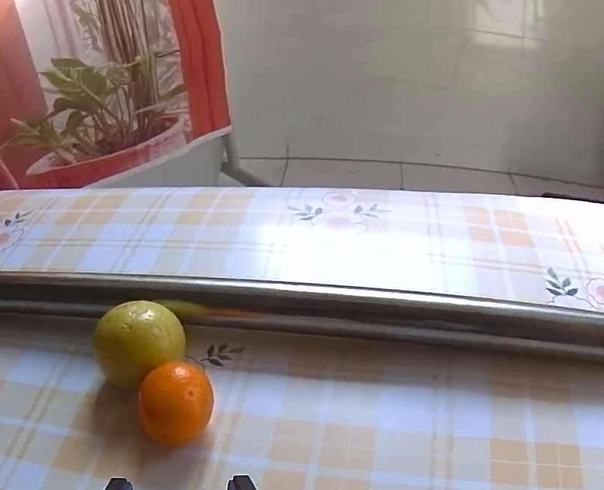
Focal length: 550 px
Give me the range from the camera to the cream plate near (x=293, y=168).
I don't see any cream plate in this image.

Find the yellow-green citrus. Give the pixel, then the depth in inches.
(x=140, y=342), 9.9 inches

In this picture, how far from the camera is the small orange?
The estimated depth of the small orange from the camera is 9.0 inches.

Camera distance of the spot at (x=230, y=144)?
From the viewpoint of this photo, the spot at (x=230, y=144) is 49.2 inches away.

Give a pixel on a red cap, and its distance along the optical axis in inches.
This photo doesn't show any red cap.

